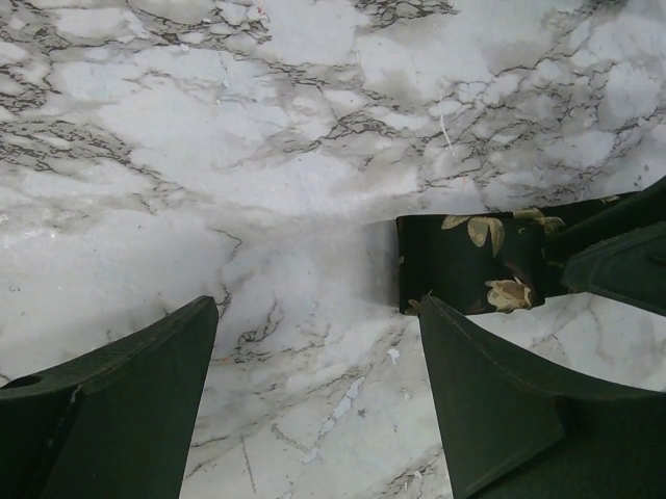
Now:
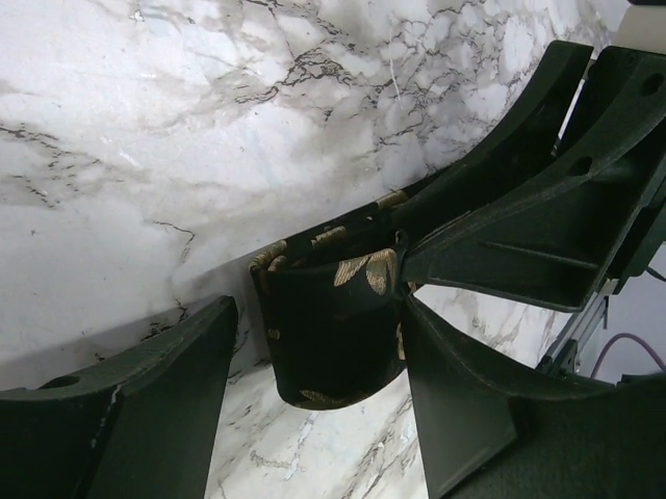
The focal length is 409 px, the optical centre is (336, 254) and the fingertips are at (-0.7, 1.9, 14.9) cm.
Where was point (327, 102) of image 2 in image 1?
[367, 151]
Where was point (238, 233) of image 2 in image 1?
[277, 245]
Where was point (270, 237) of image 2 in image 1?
[304, 251]
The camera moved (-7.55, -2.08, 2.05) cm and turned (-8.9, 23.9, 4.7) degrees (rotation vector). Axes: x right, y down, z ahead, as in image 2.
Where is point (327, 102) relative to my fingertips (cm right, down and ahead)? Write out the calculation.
Match in image 1: (367, 151)
Lens distortion: small
Corrected for the turn = (367, 151) rotated by (8.9, -23.9, -4.7) degrees = (174, 75)
Parallax in x = 174 - 327 = -153 px
Pixels from centre = 174 - 336 = -162 px
Depth = (focal length · move right - pixels from centre · move ahead) / parallax = (409 · (-7.55) - (-162) · 2.05) / (-153) = (-3087.95 - (-332.1)) / (-153) = -2755.85 / (-153) = 18.0 cm
Right of the camera = (x - centre x) · depth / focal length = (327 - 336) · 18.0 / 409 = -0.4 cm
Down from the camera = (y - centre y) · depth / focal length = (102 - 254) · 18.0 / 409 = -6.7 cm
Offset = (right, down, depth) - fingertips = (-0.4, -6.7, 18.0) - (-0.7, 1.9, 14.9) = (0.3, -8.6, 3.1) cm
Between the fingers? no
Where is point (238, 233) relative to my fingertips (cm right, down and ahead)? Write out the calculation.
Match in image 1: (277, 245)
Lens distortion: small
Corrected for the turn = (277, 245) rotated by (8.9, -23.9, -4.7) degrees = (73, 187)
Parallax in x = 73 - 238 = -165 px
Pixels from centre = 73 - 336 = -263 px
Depth = (focal length · move right - pixels from centre · move ahead) / parallax = (409 · (-7.55) - (-263) · 2.05) / (-165) = (-3087.95 - (-539.15)) / (-165) = -2548.8 / (-165) = 15.4 cm
Right of the camera = (x - centre x) · depth / focal length = (238 - 336) · 15.4 / 409 = -3.7 cm
Down from the camera = (y - centre y) · depth / focal length = (233 - 254) · 15.4 / 409 = -0.8 cm
Offset = (right, down, depth) - fingertips = (-3.7, -0.8, 15.4) - (-0.7, 1.9, 14.9) = (-3.0, -2.7, 0.5) cm
Between the fingers? no
